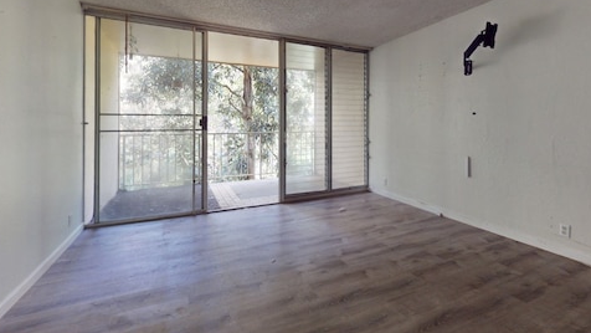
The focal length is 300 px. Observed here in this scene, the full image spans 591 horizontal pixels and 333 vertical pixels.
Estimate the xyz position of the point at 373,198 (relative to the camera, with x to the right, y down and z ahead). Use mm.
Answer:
(1228, 484, 4577)

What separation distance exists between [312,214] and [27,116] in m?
2.80

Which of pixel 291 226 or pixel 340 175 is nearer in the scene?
pixel 291 226

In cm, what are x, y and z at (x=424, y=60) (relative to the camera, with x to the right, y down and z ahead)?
(173, -143, 378)

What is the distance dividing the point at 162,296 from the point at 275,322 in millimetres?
824

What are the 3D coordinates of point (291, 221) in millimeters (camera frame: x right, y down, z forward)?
(-32, 640, 3551)

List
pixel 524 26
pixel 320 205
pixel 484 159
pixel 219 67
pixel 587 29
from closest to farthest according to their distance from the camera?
pixel 587 29
pixel 524 26
pixel 484 159
pixel 320 205
pixel 219 67

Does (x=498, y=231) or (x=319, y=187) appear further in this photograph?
(x=319, y=187)

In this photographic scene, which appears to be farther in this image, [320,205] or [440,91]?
[320,205]

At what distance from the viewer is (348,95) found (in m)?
4.80

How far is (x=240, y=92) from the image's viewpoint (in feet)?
25.7

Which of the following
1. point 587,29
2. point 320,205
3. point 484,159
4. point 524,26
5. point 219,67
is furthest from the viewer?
point 219,67

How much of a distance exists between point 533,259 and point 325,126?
121 inches

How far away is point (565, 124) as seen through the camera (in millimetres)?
2326

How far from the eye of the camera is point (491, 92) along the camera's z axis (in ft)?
9.58

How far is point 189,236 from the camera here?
317 cm

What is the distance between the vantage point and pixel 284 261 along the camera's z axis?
2.51 meters

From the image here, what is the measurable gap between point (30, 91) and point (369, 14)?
10.4 ft

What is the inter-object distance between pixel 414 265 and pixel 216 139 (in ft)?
15.9

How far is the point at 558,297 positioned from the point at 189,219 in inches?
139

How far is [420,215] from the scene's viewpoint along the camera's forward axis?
3.65 m

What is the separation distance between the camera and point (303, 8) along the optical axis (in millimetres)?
3173

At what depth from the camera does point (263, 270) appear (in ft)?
7.80
